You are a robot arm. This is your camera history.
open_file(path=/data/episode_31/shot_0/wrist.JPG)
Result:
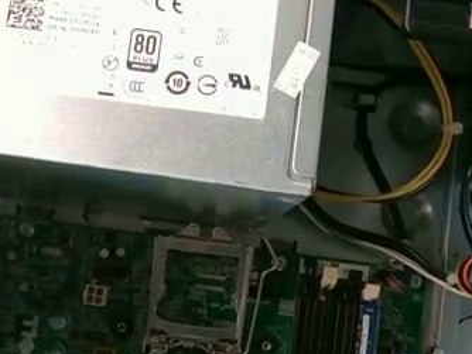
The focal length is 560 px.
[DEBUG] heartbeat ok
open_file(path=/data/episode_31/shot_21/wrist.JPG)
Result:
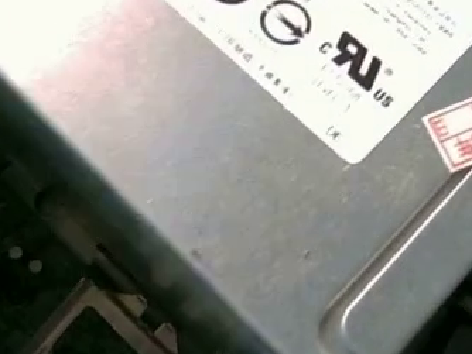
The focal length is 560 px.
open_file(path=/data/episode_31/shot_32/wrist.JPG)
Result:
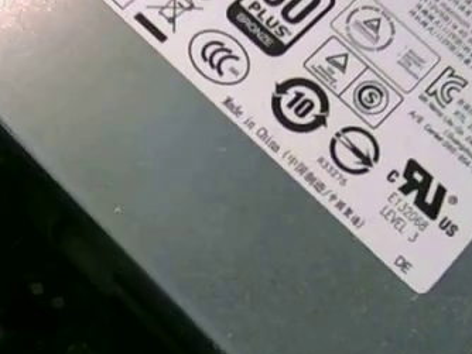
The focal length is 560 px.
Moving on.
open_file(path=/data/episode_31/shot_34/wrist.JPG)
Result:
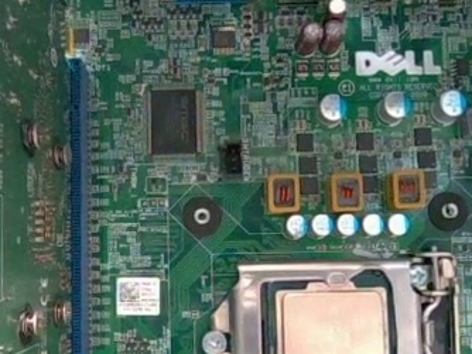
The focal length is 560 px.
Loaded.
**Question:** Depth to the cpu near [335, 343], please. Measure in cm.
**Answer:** 15.9 cm

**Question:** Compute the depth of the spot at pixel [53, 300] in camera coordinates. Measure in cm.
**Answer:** 13.6 cm

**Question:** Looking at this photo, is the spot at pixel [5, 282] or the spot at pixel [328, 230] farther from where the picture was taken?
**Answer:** the spot at pixel [328, 230]

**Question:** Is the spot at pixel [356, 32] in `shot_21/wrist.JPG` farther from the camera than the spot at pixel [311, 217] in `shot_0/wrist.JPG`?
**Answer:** no

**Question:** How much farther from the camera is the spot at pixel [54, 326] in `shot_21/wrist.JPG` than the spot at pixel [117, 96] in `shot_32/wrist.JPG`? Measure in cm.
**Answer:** 12.0 cm

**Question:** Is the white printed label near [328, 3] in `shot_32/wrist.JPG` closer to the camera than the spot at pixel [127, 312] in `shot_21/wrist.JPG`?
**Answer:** yes

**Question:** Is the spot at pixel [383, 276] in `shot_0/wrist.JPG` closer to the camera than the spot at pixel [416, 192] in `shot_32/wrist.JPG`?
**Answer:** no

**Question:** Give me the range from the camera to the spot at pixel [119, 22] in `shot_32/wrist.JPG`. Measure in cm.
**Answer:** 6.8 cm

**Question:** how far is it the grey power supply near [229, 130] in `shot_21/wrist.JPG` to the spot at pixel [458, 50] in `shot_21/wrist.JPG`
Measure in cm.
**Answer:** 2.8 cm

